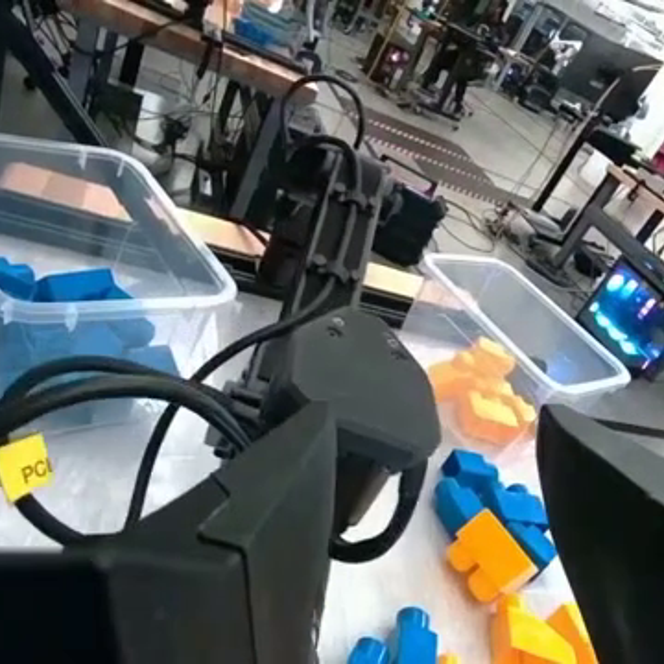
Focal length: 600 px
### is the orange block seen at (487,556) thinner than 2 inches across
Write 1 for yes and 0 for no.
0

### How much distance lies between the orange block seen at (487,556) and the blue block seen at (458,504), point to point?
Roughly 2.5 inches.

